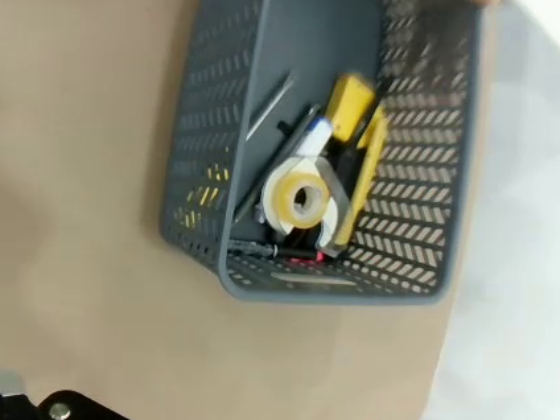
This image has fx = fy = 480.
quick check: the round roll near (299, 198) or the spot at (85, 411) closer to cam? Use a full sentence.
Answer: When the round roll near (299, 198) and the spot at (85, 411) are compared by distance to the camera, the closer is the spot at (85, 411).
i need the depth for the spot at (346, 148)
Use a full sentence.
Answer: Looking through the camera, the spot at (346, 148) is about 403 mm away.
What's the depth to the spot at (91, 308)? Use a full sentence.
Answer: The z-distance from the camera to the spot at (91, 308) is 367 mm.
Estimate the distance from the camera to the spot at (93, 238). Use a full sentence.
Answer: By my estimate, the spot at (93, 238) is 363 mm from the camera.
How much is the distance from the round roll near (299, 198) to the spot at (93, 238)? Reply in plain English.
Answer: Straight-line distance, the round roll near (299, 198) to the spot at (93, 238): 170 mm.
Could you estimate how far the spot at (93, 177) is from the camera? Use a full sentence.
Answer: Seen from the camera, the spot at (93, 177) lies at a depth of 359 mm.
